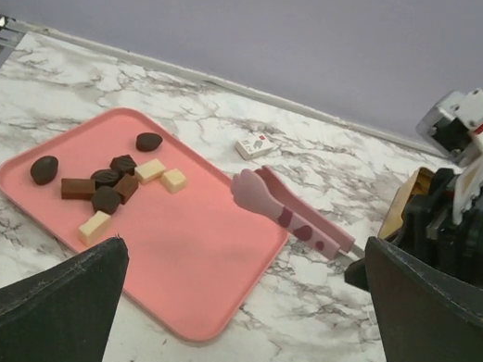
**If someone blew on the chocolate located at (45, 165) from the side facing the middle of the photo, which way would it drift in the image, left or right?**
Left

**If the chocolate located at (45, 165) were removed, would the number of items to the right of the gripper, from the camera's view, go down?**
No

